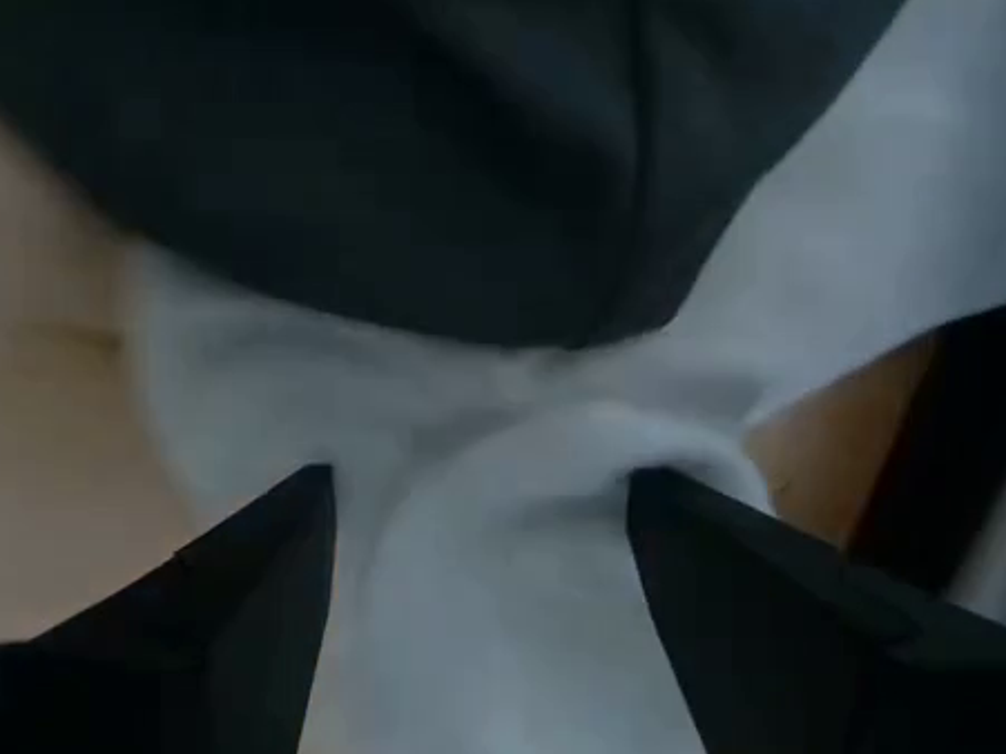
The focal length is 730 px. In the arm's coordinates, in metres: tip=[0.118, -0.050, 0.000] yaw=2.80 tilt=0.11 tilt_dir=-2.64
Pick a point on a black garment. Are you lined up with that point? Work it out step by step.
Black garment: at (411, 114)
Going straight down, the gripper lands at: (484, 480)
Offset right in the picture ≈ -0.011 m
Offset up in the picture ≈ 0.053 m
Picture right, in the arm's axes = (cos(yaw), sin(yaw)) = (cos(2.80), sin(2.80)) = (-0.942, 0.335)
Picture up, in the arm's axes = (-sin(yaw), cos(yaw)) = (-0.335, -0.942)
Move = offset right × picture right + offset up × picture up = -0.011 × (-0.942, 0.335) + 0.053 × (-0.335, -0.942) = (-0.007, -0.054) m
New position = tip + move = (0.118, -0.050) + (-0.007, -0.054) = (0.111, -0.104) m
Distance to move = √((-0.007)² + (-0.054)²) = 0.054 m
Lined up (within 0.02 m)? 0.054 ≥ 0.02, so no
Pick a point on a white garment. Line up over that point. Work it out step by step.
White garment: at (523, 516)
Going straight down, the gripper lands at: (484, 480)
Offset right in the picture ≈ 0.006 m
Offset up in the picture ≈ -0.007 m
Picture right, in the arm's axes = (cos(yaw), sin(yaw)) = (cos(2.80), sin(2.80)) = (-0.942, 0.335)
Picture up, in the arm's axes = (-sin(yaw), cos(yaw)) = (-0.335, -0.942)
Move = offset right × picture right + offset up × picture up = 0.006 × (-0.942, 0.335) + (-0.007) × (-0.335, -0.942) = (-0.003, 0.009) m
New position = tip + move = (0.118, -0.050) + (-0.003, 0.009) = (0.115, -0.041) m
Distance to move = √((-0.003)² + 0.009²) = 0.009 m
Lined up to begin with (within 0.02 m)? 0.009 < 0.02, so yes
